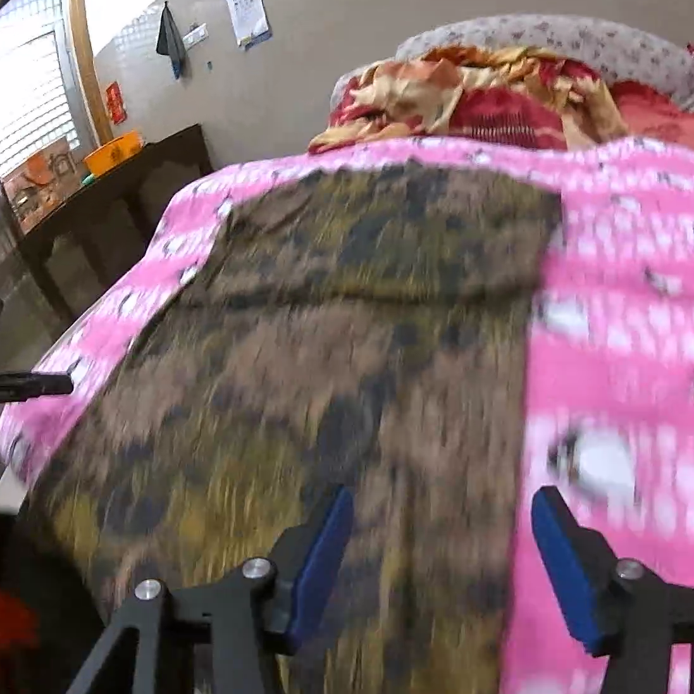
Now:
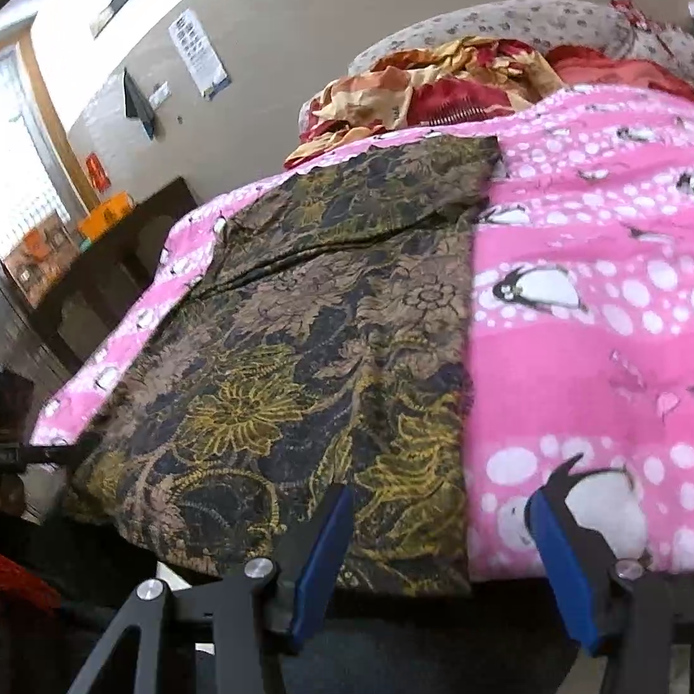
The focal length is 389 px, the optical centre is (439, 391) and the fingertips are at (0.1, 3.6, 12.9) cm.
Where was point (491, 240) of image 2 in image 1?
[548, 363]
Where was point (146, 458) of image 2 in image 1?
[121, 547]
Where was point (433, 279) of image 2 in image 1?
[478, 407]
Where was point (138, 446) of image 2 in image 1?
[113, 516]
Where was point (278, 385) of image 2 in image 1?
[279, 508]
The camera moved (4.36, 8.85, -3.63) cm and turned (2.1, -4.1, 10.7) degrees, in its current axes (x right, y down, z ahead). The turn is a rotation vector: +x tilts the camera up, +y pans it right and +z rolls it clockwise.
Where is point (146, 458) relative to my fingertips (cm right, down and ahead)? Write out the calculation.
Match in image 1: (121, 547)
Lens distortion: too large to triangulate
Depth ≈ 21.1 cm
Right of the camera ≈ -20.4 cm
Down from the camera ≈ 4.7 cm
Offset = (right, down, depth) - fingertips = (-20.4, 4.7, 21.1) - (0.1, 3.6, 12.9) = (-20.5, 1.1, 8.2) cm
Between the fingers? no
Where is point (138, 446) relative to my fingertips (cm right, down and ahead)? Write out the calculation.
Match in image 1: (113, 516)
Lens distortion: too large to triangulate
Depth ≈ 23.5 cm
Right of the camera ≈ -23.6 cm
Down from the camera ≈ 4.3 cm
Offset = (right, down, depth) - fingertips = (-23.6, 4.3, 23.5) - (0.1, 3.6, 12.9) = (-23.7, 0.7, 10.6) cm
Between the fingers? no
